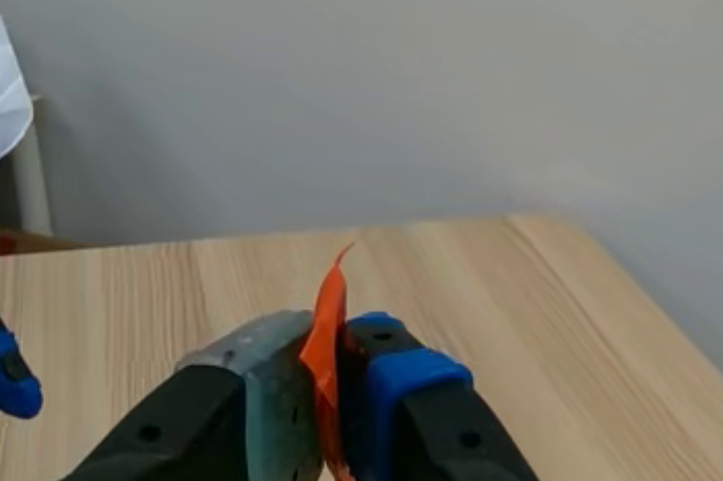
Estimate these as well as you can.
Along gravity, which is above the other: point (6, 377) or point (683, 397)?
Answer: Point (6, 377)
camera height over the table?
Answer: About 40.5 cm
